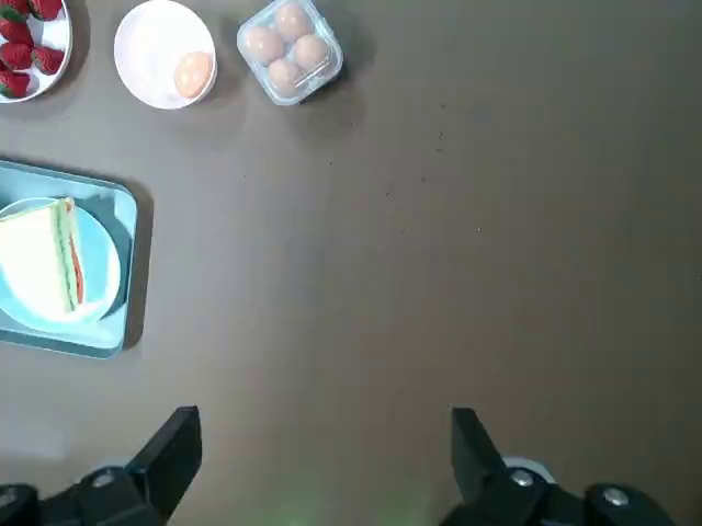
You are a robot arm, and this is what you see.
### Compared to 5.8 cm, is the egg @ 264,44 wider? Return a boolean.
False

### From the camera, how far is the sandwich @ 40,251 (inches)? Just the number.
21.0

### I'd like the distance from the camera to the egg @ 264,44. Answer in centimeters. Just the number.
48.0

